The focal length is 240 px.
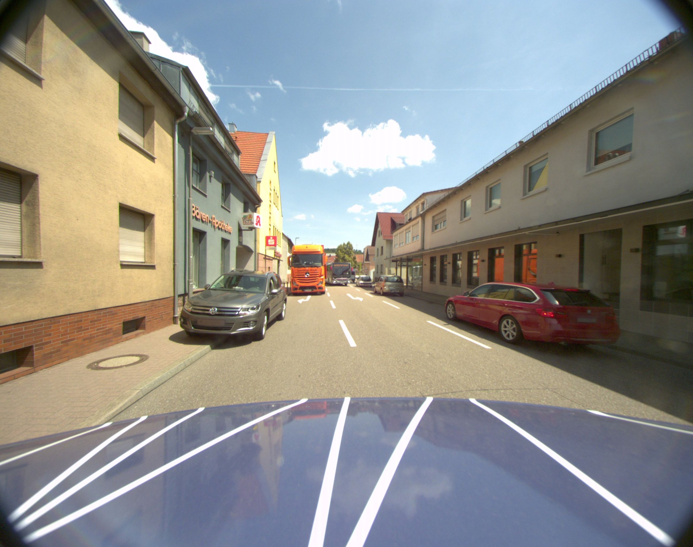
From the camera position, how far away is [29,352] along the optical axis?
349 cm

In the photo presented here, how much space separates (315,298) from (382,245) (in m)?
24.3

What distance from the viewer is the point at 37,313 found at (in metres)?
3.59

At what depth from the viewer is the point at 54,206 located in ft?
12.5

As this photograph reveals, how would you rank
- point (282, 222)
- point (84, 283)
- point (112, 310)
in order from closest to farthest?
point (84, 283) < point (112, 310) < point (282, 222)

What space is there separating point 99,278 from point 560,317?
8657 millimetres

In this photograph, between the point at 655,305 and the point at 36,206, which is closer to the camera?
the point at 36,206

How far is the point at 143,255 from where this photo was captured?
5.99 metres

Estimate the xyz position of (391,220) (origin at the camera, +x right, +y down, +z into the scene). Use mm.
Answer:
(7013, -8938, 39052)

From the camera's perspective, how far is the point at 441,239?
706 inches

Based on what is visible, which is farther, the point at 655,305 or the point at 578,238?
the point at 578,238

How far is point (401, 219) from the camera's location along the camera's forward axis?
38.1m

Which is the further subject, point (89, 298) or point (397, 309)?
point (397, 309)

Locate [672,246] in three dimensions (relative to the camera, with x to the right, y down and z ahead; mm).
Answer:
(7700, -693, 5780)

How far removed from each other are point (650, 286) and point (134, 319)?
12.5m

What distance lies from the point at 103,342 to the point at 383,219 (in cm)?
3732

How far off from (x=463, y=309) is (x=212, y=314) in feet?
22.4

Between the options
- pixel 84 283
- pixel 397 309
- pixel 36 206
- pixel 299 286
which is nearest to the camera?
pixel 36 206

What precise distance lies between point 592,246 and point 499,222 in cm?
422

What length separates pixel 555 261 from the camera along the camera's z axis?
8.66 m

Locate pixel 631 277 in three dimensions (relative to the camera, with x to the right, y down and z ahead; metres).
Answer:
(7.50, 0.04, 6.43)

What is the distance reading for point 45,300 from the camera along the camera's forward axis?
3.69m

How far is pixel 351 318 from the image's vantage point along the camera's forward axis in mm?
9219
